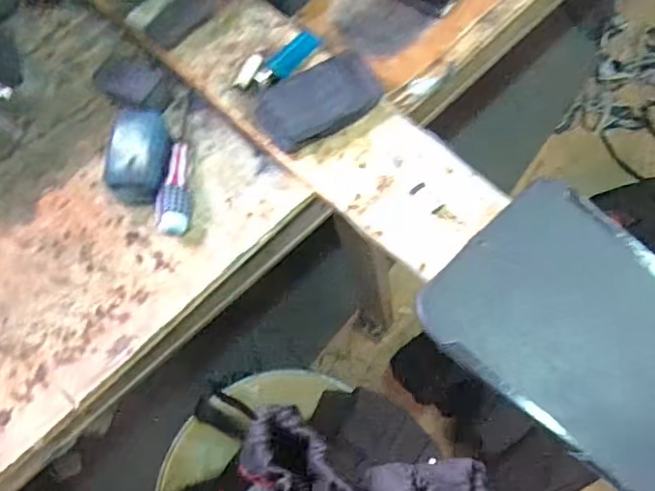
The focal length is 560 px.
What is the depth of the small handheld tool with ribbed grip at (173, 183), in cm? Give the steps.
Endpoints: (175, 142), (175, 236)
Physical size ≈ 9.5 cm
Size in pixels = 236 − 142 = 94 px
Distance = focal length × physical size ÷ size in pixels = 560 × 9.5 ÷ 94 = 56.6 cm
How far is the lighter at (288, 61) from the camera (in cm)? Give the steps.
Endpoints: (259, 83), (316, 36)
Physical size ≈ 8.2 cm
Size in pixels = √((316 − 259)² + (83 − 36)²) = 74 px
Distance = focal length × physical size ÷ size in pixels = 560 × 8.2 ÷ 74 = 62.1 cm
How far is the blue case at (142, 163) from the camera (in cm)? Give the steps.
Endpoints: (147, 110), (126, 204)
Physical size ≈ 9.8 cm
Size in pixels = √((147 − 126)² + (204 − 110)²) = 96 px
Distance = focal length × physical size ÷ size in pixels = 560 × 9.8 ÷ 96 = 57.2 cm
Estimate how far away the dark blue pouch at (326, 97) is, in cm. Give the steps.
Endpoints: (261, 130), (373, 74)
Physical size ≈ 12.6 cm
Size in pixels = √((373 − 261)² + (130 − 74)²) = 125 px
Distance = focal length × physical size ÷ size in pixels = 560 × 12.6 ÷ 125 = 56.4 cm
